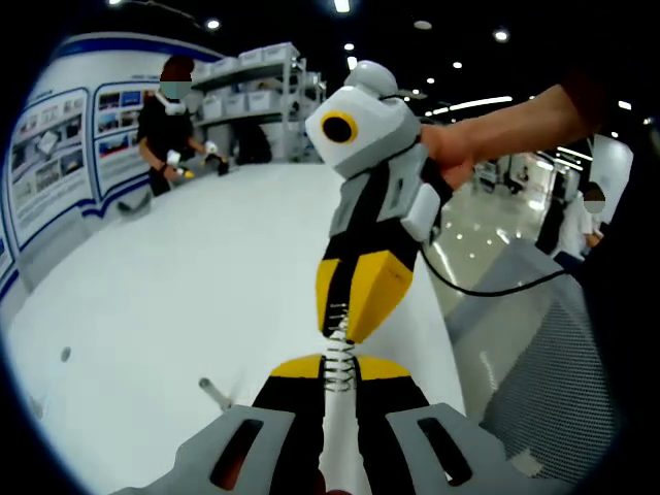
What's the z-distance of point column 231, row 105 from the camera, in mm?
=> ~1866 mm
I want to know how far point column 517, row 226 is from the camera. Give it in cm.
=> ~280.9 cm
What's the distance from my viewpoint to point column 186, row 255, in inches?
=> ~15.8 in
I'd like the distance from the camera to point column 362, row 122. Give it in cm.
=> ~12.8 cm
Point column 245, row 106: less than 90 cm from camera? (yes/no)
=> No
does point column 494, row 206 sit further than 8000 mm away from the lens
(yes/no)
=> No
